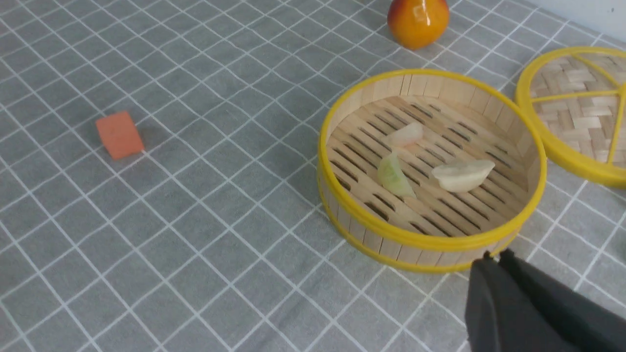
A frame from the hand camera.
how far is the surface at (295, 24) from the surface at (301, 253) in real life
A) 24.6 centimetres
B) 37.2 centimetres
B) 37.2 centimetres
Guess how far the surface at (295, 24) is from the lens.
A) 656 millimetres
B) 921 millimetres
A) 656 millimetres
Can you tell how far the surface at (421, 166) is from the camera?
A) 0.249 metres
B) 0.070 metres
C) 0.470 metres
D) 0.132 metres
C) 0.470 metres
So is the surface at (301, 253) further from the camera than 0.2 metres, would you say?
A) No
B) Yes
B) Yes
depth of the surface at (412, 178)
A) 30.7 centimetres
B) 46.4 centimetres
B) 46.4 centimetres
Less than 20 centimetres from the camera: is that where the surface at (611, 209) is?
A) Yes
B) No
B) No
